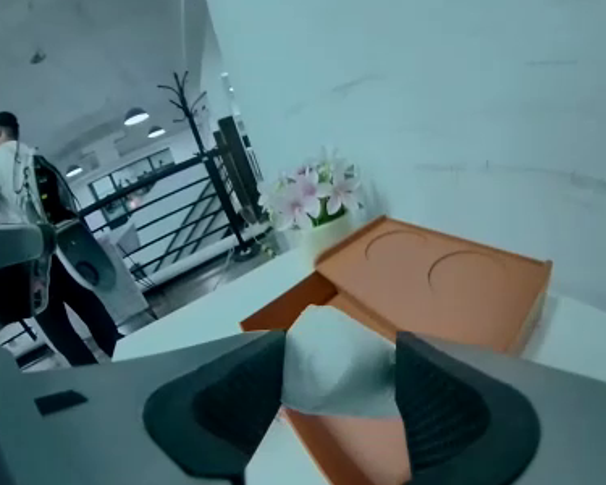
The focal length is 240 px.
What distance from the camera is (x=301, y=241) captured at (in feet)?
1.438

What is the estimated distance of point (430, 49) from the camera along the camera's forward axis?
0.222 metres

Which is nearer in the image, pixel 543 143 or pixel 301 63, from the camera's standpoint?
pixel 543 143

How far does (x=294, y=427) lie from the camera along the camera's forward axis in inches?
7.06

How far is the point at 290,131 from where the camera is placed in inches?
29.26

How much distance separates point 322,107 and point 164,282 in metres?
2.716

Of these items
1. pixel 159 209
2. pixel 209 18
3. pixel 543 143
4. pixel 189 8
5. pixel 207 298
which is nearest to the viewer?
pixel 543 143

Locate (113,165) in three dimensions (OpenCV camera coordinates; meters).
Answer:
(-4.379, -1.612, 4.809)

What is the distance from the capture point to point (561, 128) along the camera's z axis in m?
0.141

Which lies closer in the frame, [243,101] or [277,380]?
[277,380]

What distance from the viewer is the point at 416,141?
0.324 meters

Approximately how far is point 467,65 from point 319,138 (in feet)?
1.408

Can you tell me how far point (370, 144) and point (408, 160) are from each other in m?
0.095

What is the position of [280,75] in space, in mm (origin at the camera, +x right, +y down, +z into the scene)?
(-79, -484, 618)

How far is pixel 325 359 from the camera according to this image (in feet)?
0.302

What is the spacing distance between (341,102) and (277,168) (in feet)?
2.133

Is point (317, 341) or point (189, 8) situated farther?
point (189, 8)

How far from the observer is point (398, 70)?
0.930 ft

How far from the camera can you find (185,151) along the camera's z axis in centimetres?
519.1

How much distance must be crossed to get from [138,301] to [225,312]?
62.97 inches

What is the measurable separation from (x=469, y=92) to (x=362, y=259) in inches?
9.72

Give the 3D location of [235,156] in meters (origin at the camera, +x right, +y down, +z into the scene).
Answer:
(-0.731, -0.893, 2.454)

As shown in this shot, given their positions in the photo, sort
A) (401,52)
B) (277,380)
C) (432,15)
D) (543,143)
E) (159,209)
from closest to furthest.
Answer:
(277,380), (543,143), (432,15), (401,52), (159,209)
